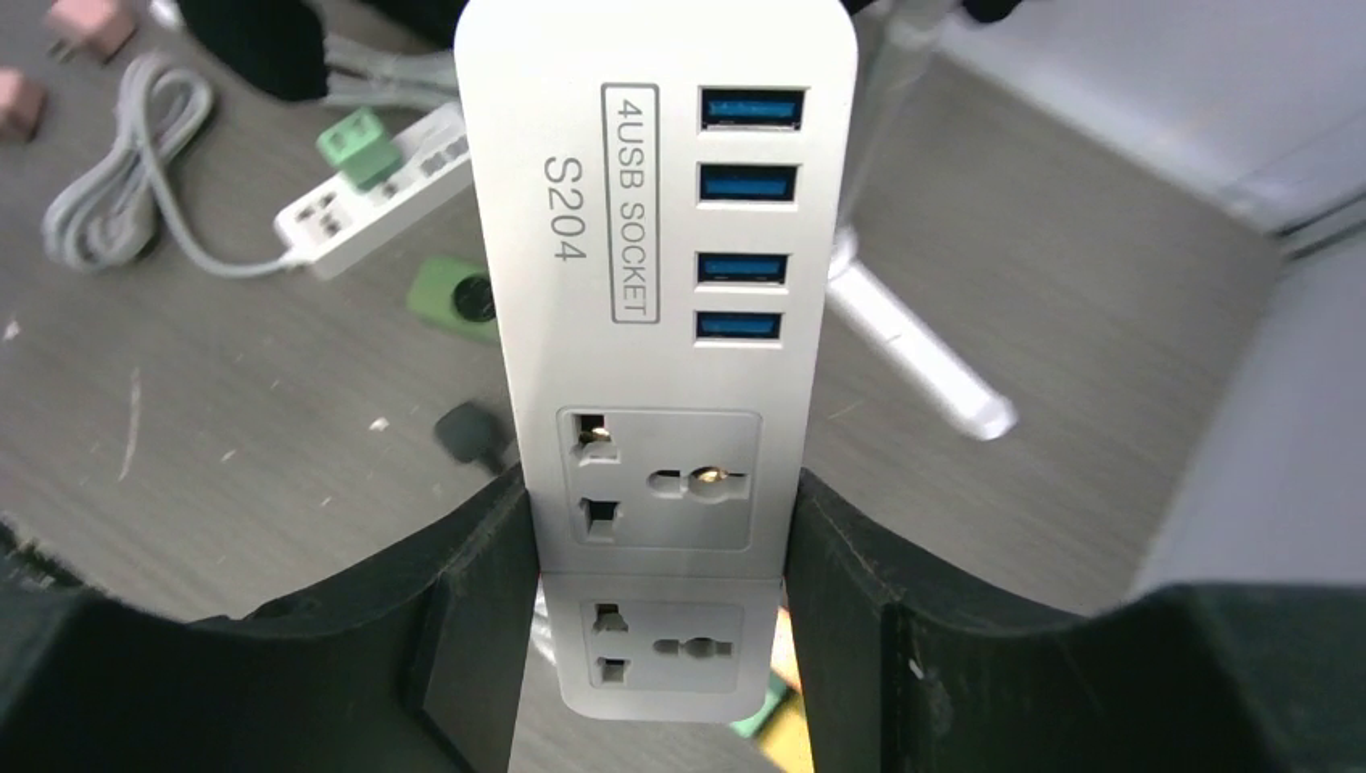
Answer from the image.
Starting at the white power strip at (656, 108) and applying the offset to the green plug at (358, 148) twice, on which side of the green plug do you land, right or left?
Options: left | right
left
Seen from the camera, does reaching the white power strip from its right put the hand between the green plug and the white power strip?
Options: no | yes
no
Would it be accurate to say the white power strip is farther from the camera than the green plug?
Options: no | yes
no
A robot reported the white power strip as the more distant object compared with the green plug. Was that report accurate?
Options: yes | no
no
